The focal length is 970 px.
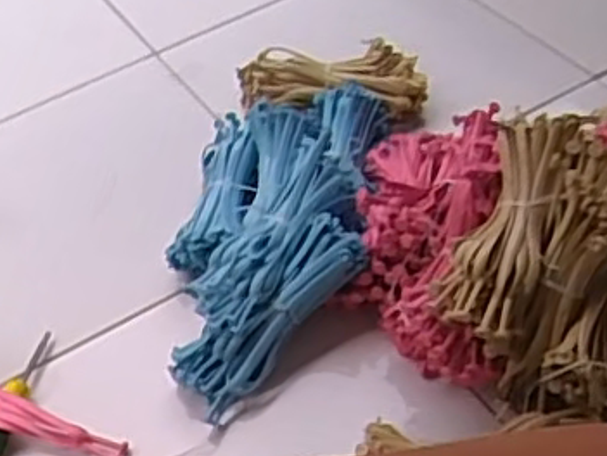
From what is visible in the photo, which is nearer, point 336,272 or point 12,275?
point 336,272

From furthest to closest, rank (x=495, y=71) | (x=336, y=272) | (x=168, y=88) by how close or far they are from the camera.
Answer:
(x=495, y=71) → (x=168, y=88) → (x=336, y=272)

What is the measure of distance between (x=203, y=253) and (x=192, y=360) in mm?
116

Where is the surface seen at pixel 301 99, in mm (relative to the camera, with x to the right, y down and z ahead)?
(-2, -145, 1092)

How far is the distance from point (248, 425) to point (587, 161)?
1.196ft

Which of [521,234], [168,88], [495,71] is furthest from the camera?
[495,71]

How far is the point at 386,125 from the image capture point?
1.06m

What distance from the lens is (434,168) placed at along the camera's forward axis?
96.5cm

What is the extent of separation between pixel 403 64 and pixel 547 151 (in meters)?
0.33

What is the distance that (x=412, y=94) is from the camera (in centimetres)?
107.5

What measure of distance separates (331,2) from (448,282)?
1.978 feet

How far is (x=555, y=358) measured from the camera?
0.76m

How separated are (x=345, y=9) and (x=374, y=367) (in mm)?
528

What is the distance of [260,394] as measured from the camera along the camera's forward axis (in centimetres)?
86.8

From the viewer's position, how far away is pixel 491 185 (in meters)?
0.82

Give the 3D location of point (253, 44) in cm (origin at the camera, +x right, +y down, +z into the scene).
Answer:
(-6.7, -24.6, 129.2)

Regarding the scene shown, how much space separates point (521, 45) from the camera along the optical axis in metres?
1.35

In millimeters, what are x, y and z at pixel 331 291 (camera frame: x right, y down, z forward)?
(25, 57, 874)

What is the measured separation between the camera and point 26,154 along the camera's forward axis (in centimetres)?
114.3

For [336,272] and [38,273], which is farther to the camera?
[38,273]

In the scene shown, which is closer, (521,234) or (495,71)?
(521,234)

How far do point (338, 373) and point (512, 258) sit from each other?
0.26m

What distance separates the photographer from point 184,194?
120.4 cm
